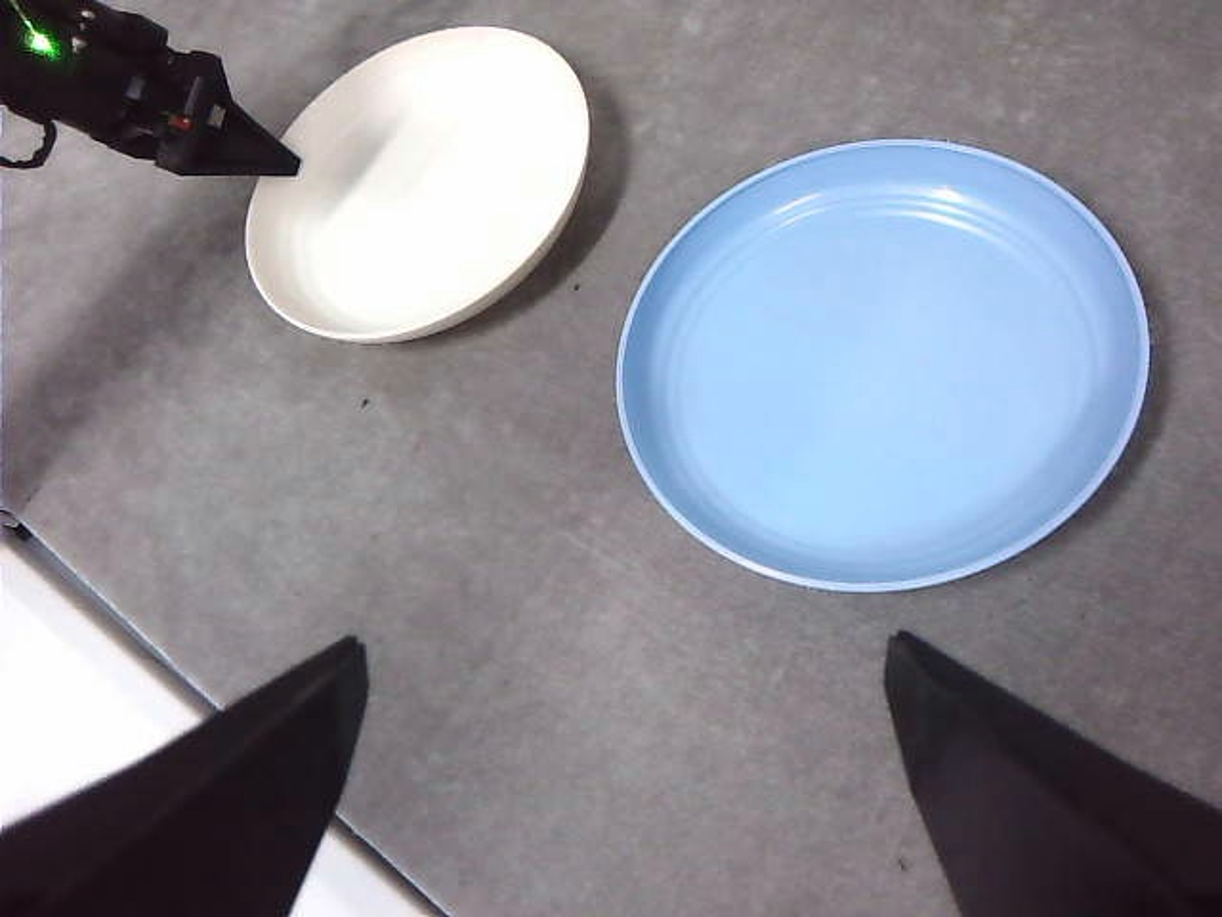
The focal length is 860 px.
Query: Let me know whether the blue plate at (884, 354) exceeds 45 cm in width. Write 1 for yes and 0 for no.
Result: 0
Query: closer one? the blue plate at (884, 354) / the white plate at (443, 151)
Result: The blue plate, by the look of it.
